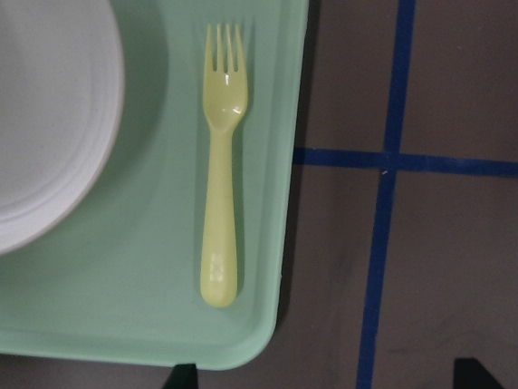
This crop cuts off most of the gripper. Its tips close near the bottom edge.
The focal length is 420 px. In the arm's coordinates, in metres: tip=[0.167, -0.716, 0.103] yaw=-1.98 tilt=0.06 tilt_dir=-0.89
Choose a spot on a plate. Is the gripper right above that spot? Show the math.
Plate: at (61, 77)
Going straight down, the gripper lands at: (307, 303)
Offset right in the picture ≈ -0.136 m
Offset up in the picture ≈ 0.138 m
Picture right, in the arm's axes = (cos(yaw), sin(yaw)) = (cos(-1.98), sin(-1.98)) = (-0.398, -0.917)
Picture up, in the arm's axes = (-sin(yaw), cos(yaw)) = (0.917, -0.398)
Move = offset right × picture right + offset up × picture up = -0.136 × (-0.398, -0.917) + 0.138 × (0.917, -0.398) = (0.181, 0.070) m
Target = tip + move = (0.167, -0.716) + (0.181, 0.070) = (0.348, -0.646) m
Distance to move = √(0.181² + 0.070²) = 0.194 m
Lined up (within 0.02 m)? 0.194 ≥ 0.02, so no
